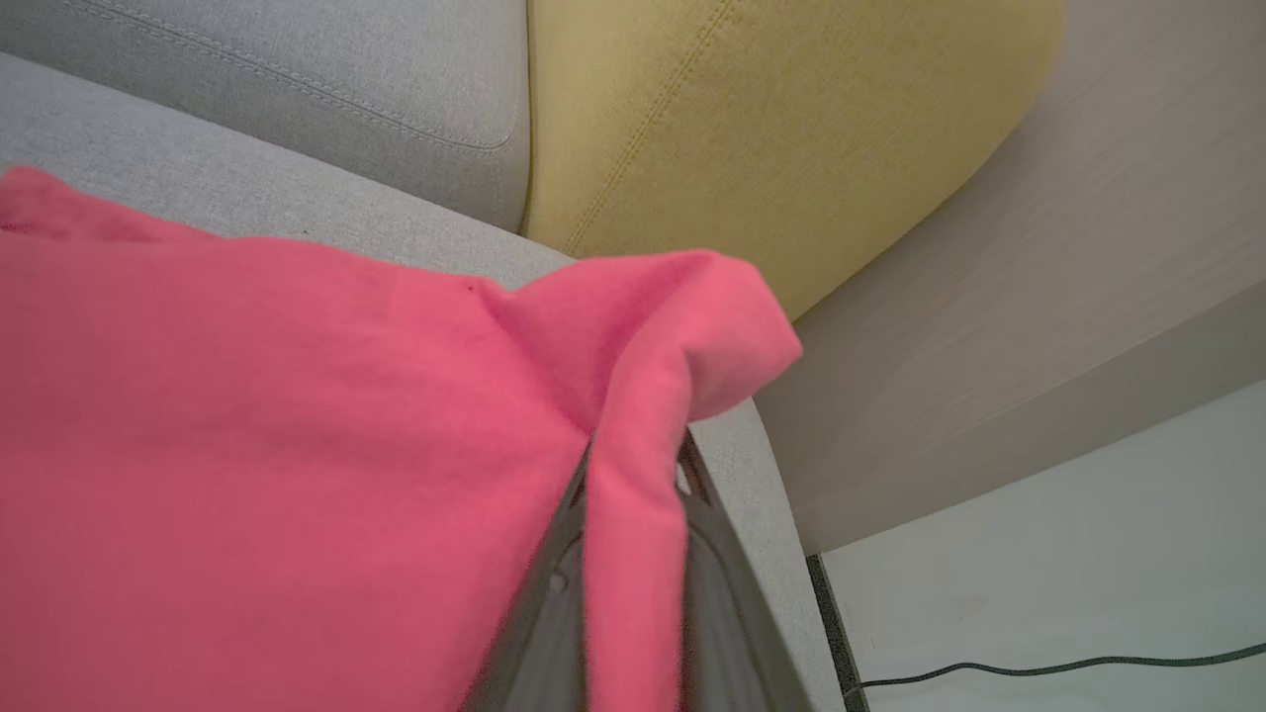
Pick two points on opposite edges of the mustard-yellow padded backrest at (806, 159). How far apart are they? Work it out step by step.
Physical span: about 39.4 cm
Edge pixels: (532, 159), (985, 159)
Span in pixels = 985 - 532 = 453 px
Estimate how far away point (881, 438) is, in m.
0.469
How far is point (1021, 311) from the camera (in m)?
0.386
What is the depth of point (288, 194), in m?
0.245
